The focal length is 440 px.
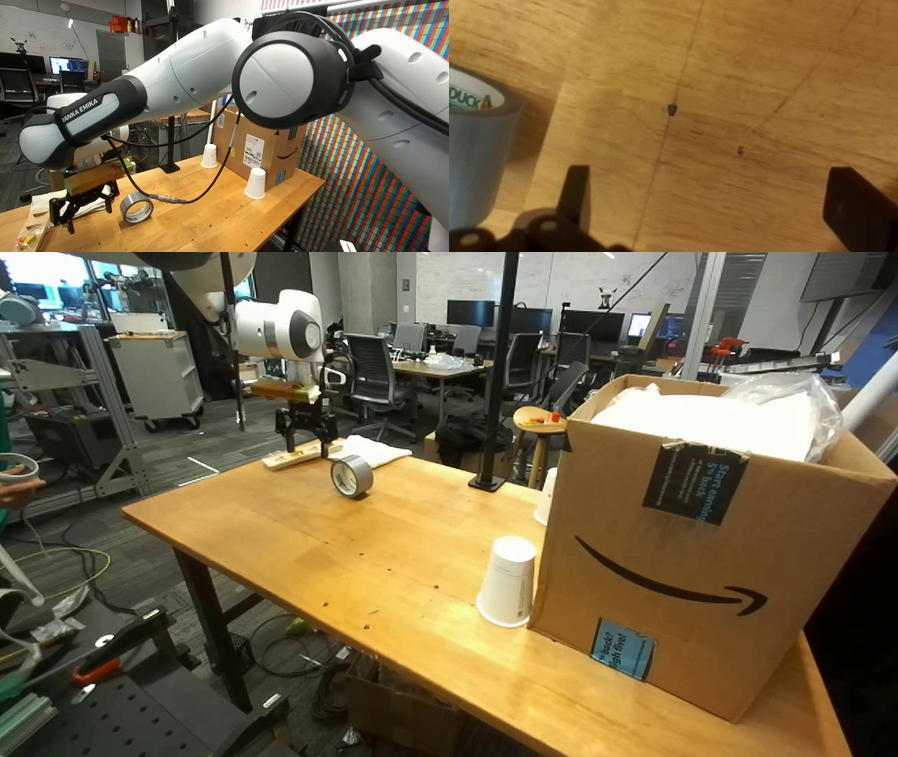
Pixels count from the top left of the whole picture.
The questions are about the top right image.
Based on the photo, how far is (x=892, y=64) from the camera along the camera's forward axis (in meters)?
0.237

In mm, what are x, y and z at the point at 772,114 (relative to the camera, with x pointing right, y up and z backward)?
(50, 6, -235)

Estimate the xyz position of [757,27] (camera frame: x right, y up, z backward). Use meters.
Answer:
(0.041, 0.049, -0.224)

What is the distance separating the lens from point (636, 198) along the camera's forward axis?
0.778 feet

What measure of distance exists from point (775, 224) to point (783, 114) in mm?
62

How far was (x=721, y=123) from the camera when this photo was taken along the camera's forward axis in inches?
9.17

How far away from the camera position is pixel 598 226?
238 mm

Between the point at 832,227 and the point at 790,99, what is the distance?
85mm

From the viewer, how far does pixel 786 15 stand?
22.4 cm

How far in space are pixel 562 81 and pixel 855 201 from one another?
0.461 feet

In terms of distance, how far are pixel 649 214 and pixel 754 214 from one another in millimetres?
57

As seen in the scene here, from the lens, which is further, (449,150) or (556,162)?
(556,162)

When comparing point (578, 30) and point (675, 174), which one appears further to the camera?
point (675, 174)

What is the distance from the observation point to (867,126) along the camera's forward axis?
9.56 inches

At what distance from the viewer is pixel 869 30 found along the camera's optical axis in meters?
0.231

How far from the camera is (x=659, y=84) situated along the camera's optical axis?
0.224 m

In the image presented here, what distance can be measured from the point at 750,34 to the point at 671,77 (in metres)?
0.044

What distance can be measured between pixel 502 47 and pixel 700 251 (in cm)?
15.1

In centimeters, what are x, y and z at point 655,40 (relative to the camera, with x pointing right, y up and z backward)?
(-0.9, 4.2, -21.9)

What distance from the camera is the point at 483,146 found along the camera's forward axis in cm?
15.3

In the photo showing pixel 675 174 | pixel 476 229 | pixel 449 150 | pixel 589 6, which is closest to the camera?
pixel 476 229

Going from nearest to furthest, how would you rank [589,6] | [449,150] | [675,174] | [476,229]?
[476,229] < [449,150] < [589,6] < [675,174]

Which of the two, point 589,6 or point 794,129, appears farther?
point 794,129
